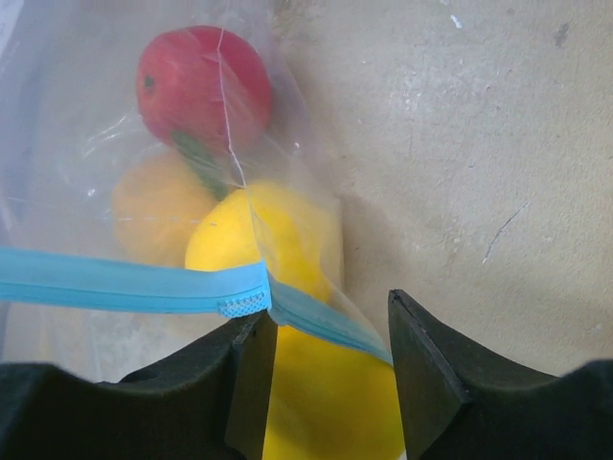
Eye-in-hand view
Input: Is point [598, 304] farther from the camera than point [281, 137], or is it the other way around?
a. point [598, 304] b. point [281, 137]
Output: b
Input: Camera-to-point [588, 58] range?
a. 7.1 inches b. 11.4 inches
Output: a
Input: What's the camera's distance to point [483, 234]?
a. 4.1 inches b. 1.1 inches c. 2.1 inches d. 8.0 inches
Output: d
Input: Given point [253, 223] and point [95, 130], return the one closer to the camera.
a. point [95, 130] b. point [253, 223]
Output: b
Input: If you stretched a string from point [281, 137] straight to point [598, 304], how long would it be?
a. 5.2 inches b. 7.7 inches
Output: b
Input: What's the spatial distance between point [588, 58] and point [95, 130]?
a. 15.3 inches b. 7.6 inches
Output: a
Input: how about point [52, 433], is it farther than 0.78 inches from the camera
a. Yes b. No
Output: a
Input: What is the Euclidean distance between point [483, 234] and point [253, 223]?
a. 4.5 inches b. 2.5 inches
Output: a
